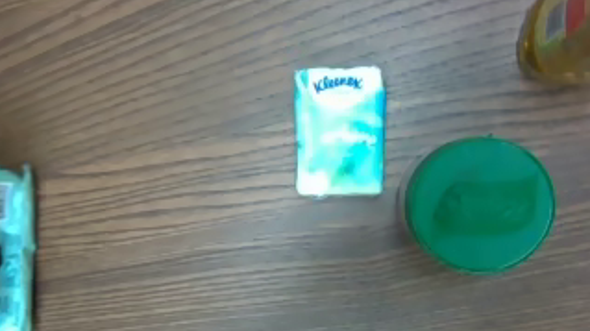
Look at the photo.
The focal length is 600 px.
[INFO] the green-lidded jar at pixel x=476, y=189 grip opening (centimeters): 6.4
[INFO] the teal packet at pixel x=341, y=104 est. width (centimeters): 5.0
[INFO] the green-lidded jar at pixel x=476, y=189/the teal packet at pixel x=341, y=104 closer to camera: green-lidded jar
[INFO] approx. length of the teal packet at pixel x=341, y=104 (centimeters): 7.3
